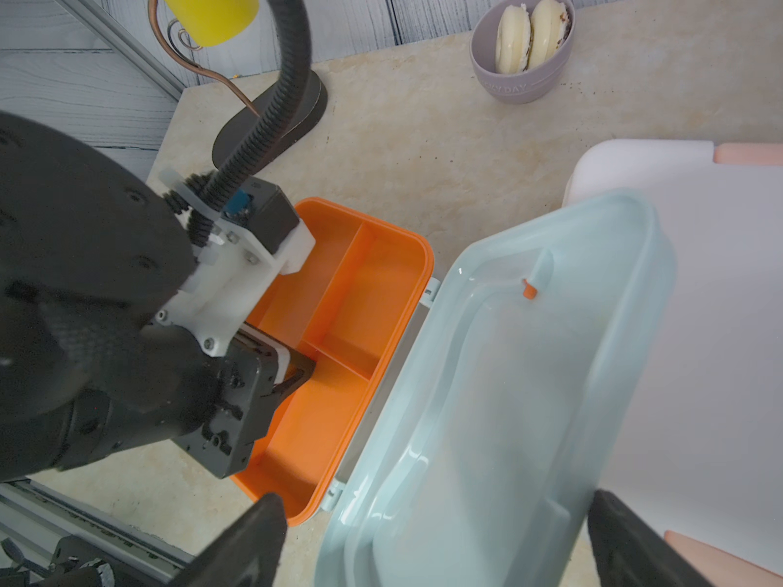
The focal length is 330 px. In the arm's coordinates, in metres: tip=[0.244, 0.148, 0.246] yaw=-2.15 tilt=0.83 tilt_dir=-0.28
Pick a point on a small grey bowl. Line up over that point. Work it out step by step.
Small grey bowl: at (518, 88)
Spot straight below the gripper: (489, 465)
Error right in the picture ≈ 0.029 m
Error up in the picture ≈ 0.354 m
Picture right, in the arm's axes = (cos(yaw), sin(yaw)) = (cos(-2.15), sin(-2.15)) = (-0.547, -0.837)
Picture up, in the arm's axes = (-sin(yaw), cos(yaw)) = (0.837, -0.547)
Move = error right × picture right + error up × picture up = 0.029 × (-0.547, -0.837) + 0.354 × (0.837, -0.547) = (0.280, -0.218) m
New position = tip + move = (0.244, 0.148) + (0.280, -0.218) = (0.524, -0.070) m
Distance to move = √(0.280² + (-0.218)²) = 0.355 m
Lined up to begin with (within 0.02 m)? 0.355 ≥ 0.02, so no
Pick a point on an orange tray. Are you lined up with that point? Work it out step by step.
Orange tray: at (338, 310)
Spot straight below the gripper: (489, 465)
Error right in the picture ≈ -0.128 m
Error up in the picture ≈ 0.102 m
Picture right, in the arm's axes = (cos(yaw), sin(yaw)) = (cos(-2.15), sin(-2.15)) = (-0.547, -0.837)
Picture up, in the arm's axes = (-sin(yaw), cos(yaw)) = (0.837, -0.547)
Move = error right × picture right + error up × picture up = -0.128 × (-0.547, -0.837) + 0.102 × (0.837, -0.547) = (0.155, 0.051) m
New position = tip + move = (0.244, 0.148) + (0.155, 0.051) = (0.399, 0.199) m
Distance to move = √(0.155² + 0.051²) = 0.163 m
Lined up (within 0.02 m)? 0.163 ≥ 0.02, so no
